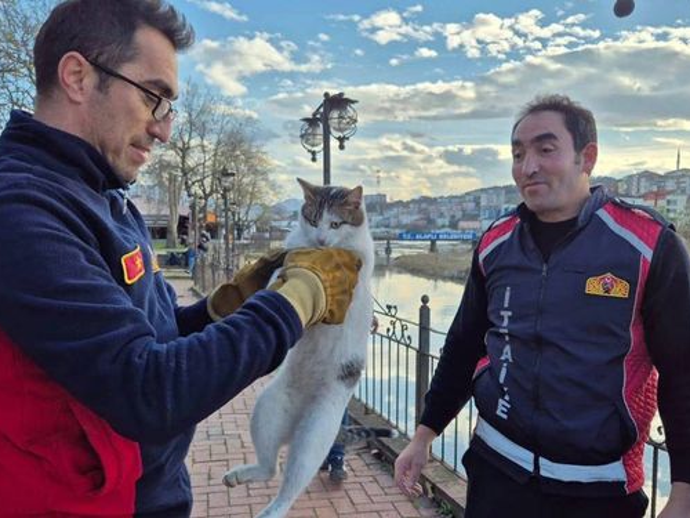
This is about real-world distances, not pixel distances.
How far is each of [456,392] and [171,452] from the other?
1380 mm

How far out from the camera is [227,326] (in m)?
1.17

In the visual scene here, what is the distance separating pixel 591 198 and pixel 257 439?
5.11 ft

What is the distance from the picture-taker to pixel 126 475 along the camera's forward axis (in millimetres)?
1236

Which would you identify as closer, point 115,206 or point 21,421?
point 21,421

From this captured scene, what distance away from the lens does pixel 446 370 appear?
2474 millimetres

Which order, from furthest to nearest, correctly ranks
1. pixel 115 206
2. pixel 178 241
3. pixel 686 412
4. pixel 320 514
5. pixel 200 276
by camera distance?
1. pixel 178 241
2. pixel 200 276
3. pixel 320 514
4. pixel 686 412
5. pixel 115 206

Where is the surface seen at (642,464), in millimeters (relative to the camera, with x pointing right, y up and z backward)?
(1005, -695, -1943)

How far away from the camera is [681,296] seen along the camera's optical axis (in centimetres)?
180

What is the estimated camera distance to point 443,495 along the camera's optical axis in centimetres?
424

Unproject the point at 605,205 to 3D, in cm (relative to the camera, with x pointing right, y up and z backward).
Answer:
(90, 19, -200)

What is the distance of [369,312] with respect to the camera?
2369 mm

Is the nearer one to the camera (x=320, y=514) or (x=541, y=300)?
(x=541, y=300)

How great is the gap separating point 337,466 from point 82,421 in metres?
3.86

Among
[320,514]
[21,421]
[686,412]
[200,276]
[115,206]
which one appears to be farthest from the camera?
[200,276]

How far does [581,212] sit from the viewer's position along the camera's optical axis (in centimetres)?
201

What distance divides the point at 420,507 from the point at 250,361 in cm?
365

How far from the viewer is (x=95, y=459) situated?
1195mm

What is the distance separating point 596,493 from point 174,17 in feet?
6.01

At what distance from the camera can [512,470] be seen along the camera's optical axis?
200 cm

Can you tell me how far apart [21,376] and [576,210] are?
5.93 feet

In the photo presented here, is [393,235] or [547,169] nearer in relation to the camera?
[547,169]

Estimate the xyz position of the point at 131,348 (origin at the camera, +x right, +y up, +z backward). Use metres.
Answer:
(-0.37, -0.16, -1.04)
